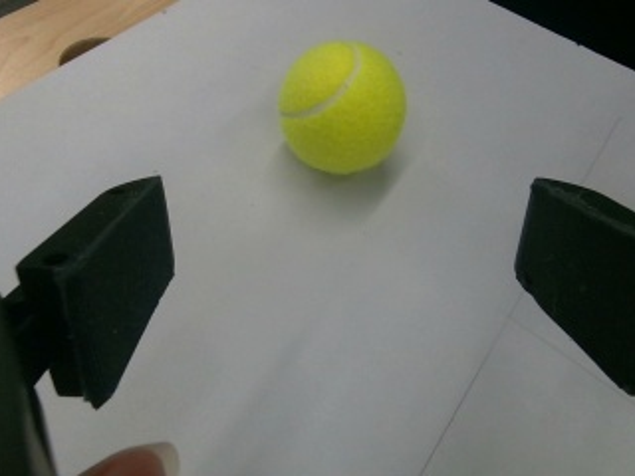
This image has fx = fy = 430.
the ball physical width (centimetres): 6.3
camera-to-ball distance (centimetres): 19.7
